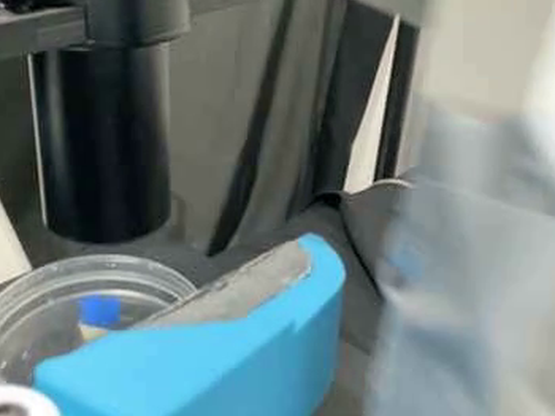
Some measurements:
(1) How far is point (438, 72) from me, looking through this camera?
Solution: Looks like 11.8 cm.
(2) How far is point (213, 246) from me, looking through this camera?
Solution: Looks like 109.9 cm.
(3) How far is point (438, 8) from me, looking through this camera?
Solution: Looks like 11.6 cm.
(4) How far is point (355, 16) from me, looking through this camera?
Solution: Looks like 97.3 cm.
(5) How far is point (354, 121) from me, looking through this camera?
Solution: Looks like 106.6 cm.
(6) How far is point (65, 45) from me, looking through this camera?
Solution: Looks like 19.3 cm.
